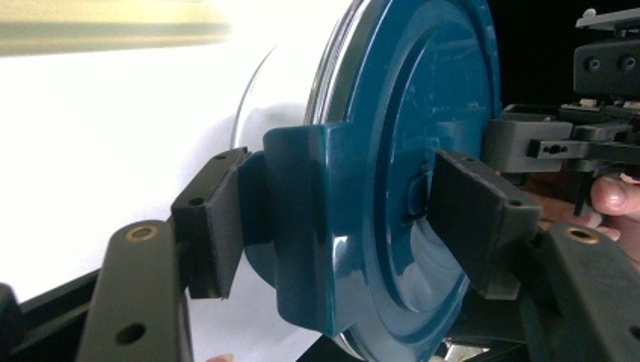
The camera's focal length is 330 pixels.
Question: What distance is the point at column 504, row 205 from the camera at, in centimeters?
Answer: about 7.3 cm

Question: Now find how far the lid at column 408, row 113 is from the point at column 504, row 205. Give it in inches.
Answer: about 1.5 in

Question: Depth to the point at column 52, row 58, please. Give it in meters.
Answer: about 0.113 m

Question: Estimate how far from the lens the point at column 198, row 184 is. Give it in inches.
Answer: about 3.2 in

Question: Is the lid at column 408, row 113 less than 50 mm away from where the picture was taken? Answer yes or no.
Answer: no

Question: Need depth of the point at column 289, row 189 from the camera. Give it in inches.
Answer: about 3.2 in

